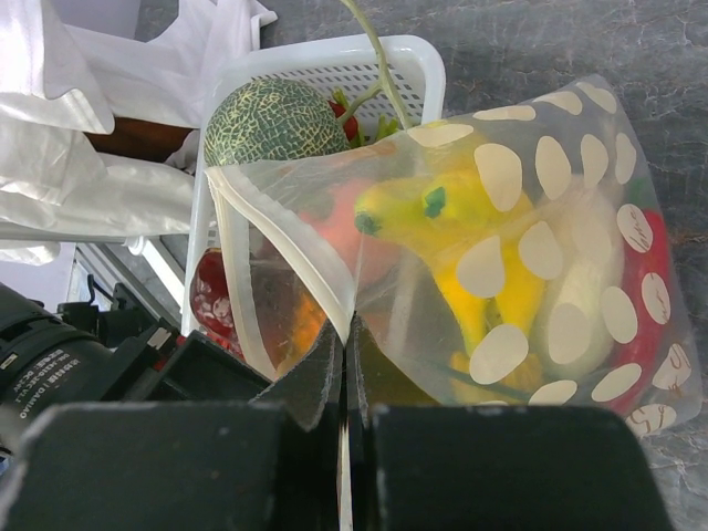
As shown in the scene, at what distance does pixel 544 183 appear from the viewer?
8.18 inches

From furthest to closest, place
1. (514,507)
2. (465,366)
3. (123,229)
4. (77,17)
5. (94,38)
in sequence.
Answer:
(77,17)
(123,229)
(94,38)
(465,366)
(514,507)

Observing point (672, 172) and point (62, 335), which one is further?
point (672, 172)

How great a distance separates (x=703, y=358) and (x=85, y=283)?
98.7 cm

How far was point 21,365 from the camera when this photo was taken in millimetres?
187

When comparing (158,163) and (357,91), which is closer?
(357,91)

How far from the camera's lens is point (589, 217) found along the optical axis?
22.3 centimetres

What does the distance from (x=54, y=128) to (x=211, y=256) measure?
0.180 metres

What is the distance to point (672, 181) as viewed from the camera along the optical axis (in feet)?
0.942

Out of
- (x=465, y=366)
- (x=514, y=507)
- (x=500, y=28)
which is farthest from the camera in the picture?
(x=500, y=28)

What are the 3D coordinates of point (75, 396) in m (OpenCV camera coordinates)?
(-0.114, 0.054, 0.176)

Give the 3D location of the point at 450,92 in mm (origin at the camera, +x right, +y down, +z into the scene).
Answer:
(88, -155, 383)

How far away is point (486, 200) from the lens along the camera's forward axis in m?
0.186

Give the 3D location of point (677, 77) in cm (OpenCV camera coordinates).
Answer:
(21.7, -12.5, 28.5)

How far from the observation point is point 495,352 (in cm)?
18.0

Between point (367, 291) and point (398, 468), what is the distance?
0.119 m

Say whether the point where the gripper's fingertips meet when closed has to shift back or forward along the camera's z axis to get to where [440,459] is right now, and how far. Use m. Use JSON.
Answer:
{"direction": "back", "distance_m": 0.118}

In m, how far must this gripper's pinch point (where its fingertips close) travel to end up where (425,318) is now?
0.035

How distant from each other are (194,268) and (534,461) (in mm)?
455

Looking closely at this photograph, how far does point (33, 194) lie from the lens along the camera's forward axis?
1.318ft

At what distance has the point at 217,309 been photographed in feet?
1.230

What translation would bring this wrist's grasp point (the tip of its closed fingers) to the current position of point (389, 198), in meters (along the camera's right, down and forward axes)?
(0.016, -0.047, 0.016)

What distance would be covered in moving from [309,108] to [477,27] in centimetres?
17.7

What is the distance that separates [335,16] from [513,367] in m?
0.427

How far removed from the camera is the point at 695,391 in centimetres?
26.2

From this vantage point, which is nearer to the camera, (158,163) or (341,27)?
(341,27)

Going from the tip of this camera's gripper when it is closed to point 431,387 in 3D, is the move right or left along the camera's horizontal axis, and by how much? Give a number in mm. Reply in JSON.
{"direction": "right", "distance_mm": 33}
